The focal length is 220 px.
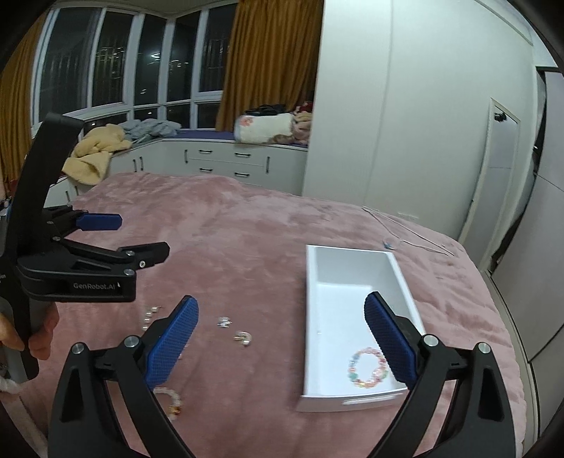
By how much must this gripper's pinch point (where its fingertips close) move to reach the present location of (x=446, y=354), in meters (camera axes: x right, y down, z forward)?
(0.062, 0.009, -0.074)

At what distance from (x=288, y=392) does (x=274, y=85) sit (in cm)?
223.3

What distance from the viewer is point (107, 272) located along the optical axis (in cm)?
9.3

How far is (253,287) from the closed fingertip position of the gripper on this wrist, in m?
0.31

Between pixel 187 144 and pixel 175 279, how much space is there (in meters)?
1.71

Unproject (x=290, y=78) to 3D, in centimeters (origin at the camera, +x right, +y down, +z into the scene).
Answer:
(7.7, -141.0, 159.8)

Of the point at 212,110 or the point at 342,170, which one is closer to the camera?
the point at 342,170

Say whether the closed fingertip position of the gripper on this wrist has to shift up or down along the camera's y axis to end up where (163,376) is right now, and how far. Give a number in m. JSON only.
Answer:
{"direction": "down", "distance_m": 0.022}

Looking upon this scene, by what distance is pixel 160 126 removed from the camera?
1.64 m

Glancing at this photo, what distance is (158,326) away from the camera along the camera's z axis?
0.08m

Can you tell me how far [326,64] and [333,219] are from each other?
906 mm

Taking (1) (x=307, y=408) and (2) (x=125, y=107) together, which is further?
(2) (x=125, y=107)

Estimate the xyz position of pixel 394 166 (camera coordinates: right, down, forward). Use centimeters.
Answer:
(67.8, -40.9, 114.1)

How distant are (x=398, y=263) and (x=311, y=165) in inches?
34.69

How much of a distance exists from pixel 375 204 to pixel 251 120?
1.08 m

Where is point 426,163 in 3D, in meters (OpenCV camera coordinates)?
(0.896, -0.440, 1.076)

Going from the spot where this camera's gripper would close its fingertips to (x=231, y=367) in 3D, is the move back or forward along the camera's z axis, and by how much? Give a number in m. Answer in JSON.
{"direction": "forward", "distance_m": 0.155}

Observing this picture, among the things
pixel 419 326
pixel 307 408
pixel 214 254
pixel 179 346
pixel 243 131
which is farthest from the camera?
pixel 243 131

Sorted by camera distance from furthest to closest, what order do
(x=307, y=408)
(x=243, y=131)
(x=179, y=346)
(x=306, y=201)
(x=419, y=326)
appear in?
(x=243, y=131), (x=306, y=201), (x=419, y=326), (x=307, y=408), (x=179, y=346)

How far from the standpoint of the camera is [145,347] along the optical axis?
0.07 metres

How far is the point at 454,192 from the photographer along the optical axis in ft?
3.62

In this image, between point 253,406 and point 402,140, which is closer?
point 253,406

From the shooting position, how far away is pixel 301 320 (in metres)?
0.38

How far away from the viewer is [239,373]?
0.28 meters

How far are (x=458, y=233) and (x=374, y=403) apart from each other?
159.1cm

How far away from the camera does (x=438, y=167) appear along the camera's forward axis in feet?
3.48

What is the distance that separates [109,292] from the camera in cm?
9.1
